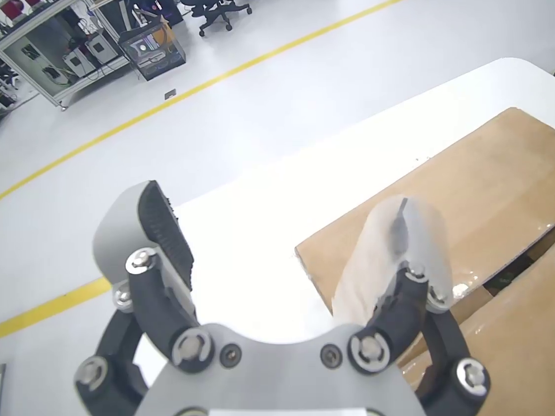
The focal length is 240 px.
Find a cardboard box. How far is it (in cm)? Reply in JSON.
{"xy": [495, 204], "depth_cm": 20.5}
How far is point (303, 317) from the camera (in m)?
0.352
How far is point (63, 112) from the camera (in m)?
2.711
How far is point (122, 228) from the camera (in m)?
0.085
